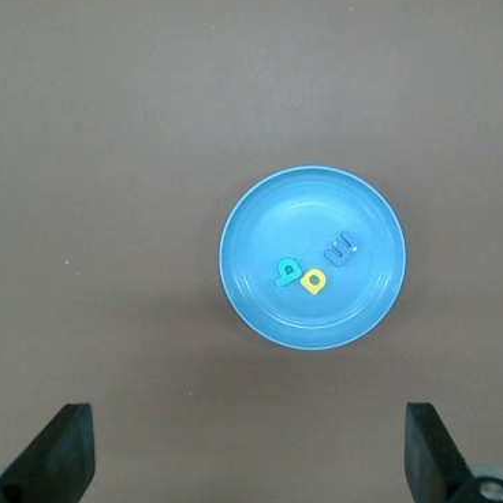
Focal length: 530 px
> Relative to the hand, does the blue plate at (312,243) fall on the left or right?
A: left B: right
B
> how far do I still have to push forward to be even with the blue plate at (312,243)
A: 0.815m B: 0.108m C: 0.212m D: 0.415m
D
